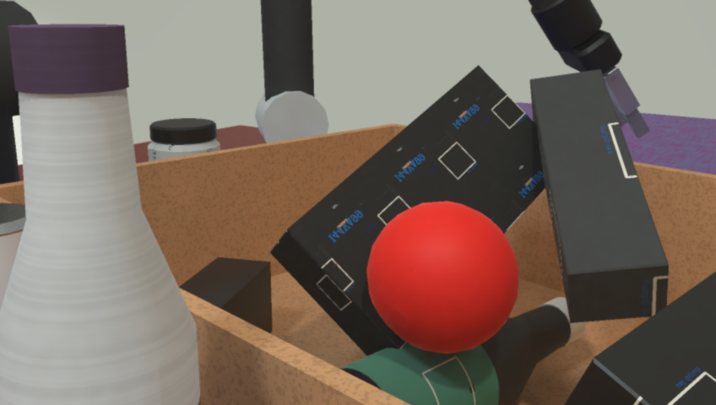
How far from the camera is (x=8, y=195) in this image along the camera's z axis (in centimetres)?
49.3

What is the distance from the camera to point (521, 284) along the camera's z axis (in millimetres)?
647

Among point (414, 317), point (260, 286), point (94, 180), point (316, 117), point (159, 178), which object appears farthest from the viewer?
point (316, 117)

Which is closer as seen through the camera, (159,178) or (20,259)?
(20,259)

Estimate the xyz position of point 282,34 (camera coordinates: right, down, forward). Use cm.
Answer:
(-7.8, -17.4, 77.8)

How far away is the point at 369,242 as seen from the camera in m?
0.411

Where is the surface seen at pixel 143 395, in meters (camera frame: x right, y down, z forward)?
(-0.060, 0.054, 0.212)

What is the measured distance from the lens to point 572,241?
379 millimetres

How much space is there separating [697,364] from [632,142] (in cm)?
117.3

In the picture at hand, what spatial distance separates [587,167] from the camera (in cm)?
42.2

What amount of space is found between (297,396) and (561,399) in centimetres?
25.9

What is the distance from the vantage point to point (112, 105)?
206 mm

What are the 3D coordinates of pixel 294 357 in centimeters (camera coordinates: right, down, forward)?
(-2.2, 5.3, 25.9)

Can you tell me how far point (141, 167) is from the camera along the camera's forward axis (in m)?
0.556

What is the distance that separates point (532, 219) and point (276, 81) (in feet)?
1.026

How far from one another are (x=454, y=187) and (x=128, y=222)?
263 mm

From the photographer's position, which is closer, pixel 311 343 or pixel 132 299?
pixel 132 299

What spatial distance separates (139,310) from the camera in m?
0.212

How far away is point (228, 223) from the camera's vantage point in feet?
2.035

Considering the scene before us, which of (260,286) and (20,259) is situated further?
(260,286)

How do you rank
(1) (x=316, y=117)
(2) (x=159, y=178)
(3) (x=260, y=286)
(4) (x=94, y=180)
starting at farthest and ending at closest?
1. (1) (x=316, y=117)
2. (2) (x=159, y=178)
3. (3) (x=260, y=286)
4. (4) (x=94, y=180)

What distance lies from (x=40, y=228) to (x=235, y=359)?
97 mm

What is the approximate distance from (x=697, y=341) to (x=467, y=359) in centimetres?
17.5
